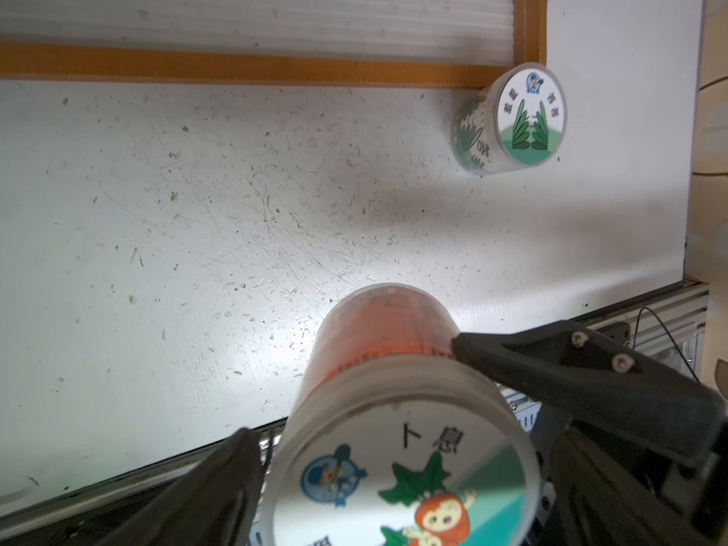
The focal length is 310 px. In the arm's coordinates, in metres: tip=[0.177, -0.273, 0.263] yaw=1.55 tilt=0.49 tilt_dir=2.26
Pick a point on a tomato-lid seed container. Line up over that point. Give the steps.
Tomato-lid seed container: at (406, 463)
Spot straight below the gripper: (410, 444)
Error right in the picture ≈ -0.004 m
Error up in the picture ≈ 0.001 m
Picture right, in the arm's axes = (cos(yaw), sin(yaw)) = (cos(1.55), sin(1.55)) = (0.021, 1.000)
Picture up, in the arm's axes = (-sin(yaw), cos(yaw)) = (-1.000, 0.021)
Move = error right × picture right + error up × picture up = -0.004 × (0.021, 1.000) + 0.001 × (-1.000, 0.021) = (-0.001, -0.004) m
New position = tip + move = (0.177, -0.273) + (-0.001, -0.004) = (0.176, -0.277) m
Distance to move = √((-0.001)² + (-0.004)²) = 0.004 m
Lined up before moving (within 0.02 m)? 0.004 < 0.02, so yes
